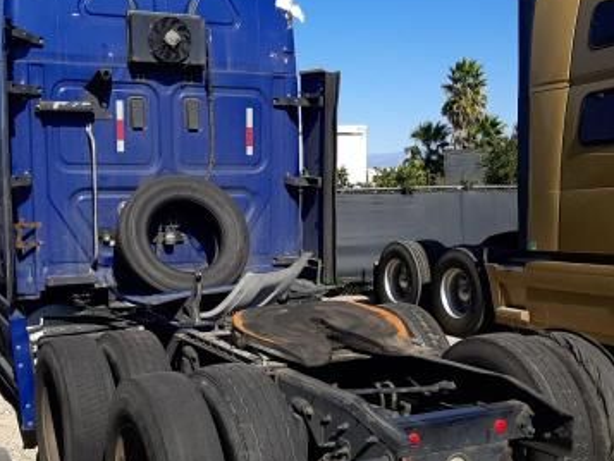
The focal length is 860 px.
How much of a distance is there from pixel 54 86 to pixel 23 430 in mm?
2353

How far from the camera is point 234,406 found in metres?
3.65

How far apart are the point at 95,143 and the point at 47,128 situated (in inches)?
13.5

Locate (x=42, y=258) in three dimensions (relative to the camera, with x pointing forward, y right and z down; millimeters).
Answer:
(5902, -1838, 196)

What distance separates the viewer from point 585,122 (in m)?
8.40

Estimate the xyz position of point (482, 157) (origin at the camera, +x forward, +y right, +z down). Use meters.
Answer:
(31.13, 6.18, -2.56)

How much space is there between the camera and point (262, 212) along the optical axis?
6594mm

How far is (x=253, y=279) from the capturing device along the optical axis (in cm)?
584

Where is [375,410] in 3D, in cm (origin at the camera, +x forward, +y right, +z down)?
(374, 30, 78)

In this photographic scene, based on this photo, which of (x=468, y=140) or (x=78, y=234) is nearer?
(x=78, y=234)

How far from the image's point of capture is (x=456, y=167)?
30921mm

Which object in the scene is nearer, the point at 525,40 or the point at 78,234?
the point at 78,234

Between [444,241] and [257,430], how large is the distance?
10.5m

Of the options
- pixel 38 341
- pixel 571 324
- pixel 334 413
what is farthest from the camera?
pixel 571 324

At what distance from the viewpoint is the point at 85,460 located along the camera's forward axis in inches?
181

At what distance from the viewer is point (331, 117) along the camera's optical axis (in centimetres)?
643

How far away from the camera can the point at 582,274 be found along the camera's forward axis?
27.4ft

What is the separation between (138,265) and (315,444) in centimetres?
229

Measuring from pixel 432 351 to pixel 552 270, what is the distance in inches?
169

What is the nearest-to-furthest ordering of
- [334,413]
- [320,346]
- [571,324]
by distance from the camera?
[334,413]
[320,346]
[571,324]

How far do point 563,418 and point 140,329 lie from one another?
2617 mm

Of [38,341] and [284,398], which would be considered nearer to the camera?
[284,398]

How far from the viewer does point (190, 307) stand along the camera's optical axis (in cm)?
554
